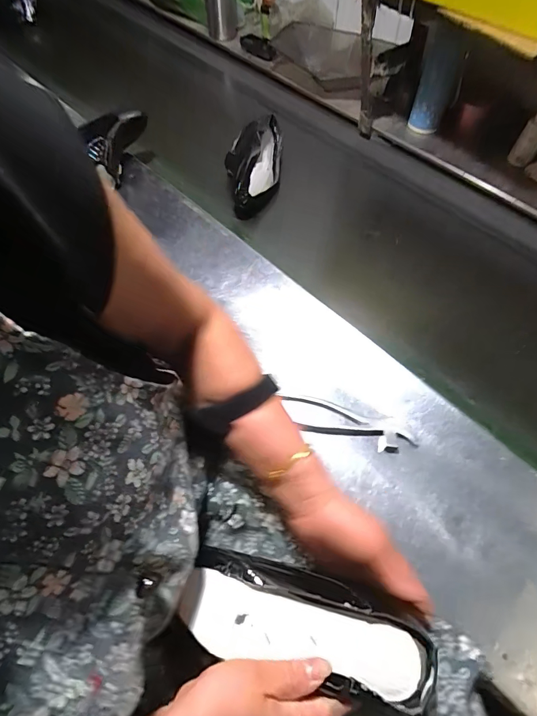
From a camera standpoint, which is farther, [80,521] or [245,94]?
[245,94]

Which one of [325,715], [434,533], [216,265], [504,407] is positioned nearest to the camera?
[325,715]

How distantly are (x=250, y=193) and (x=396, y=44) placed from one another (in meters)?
0.56

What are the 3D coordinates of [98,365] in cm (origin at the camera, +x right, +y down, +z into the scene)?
(-9.9, 0.4, 23.9)

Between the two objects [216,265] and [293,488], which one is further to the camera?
[216,265]

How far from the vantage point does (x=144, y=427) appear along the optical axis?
11.23 inches

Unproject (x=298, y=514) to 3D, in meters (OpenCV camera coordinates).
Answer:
(0.028, 0.142, 0.368)

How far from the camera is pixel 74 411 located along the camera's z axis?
8.61 inches

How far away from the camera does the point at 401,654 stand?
32.3 centimetres

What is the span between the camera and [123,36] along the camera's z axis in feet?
3.93

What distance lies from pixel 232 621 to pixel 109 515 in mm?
167

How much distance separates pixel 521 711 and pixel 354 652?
8.69 inches

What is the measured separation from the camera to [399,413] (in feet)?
1.77

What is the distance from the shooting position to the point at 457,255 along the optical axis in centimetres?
74.2

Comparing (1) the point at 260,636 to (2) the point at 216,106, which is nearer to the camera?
(1) the point at 260,636

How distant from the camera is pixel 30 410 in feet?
0.64

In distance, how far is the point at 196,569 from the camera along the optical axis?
0.36 meters

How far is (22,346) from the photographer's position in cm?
18.9

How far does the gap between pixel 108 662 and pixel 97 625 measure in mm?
22

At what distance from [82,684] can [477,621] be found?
39.3 centimetres

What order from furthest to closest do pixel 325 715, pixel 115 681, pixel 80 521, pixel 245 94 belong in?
1. pixel 245 94
2. pixel 325 715
3. pixel 115 681
4. pixel 80 521

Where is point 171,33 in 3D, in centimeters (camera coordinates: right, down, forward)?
(-28.5, -96.2, 117.3)

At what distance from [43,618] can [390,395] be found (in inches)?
17.58
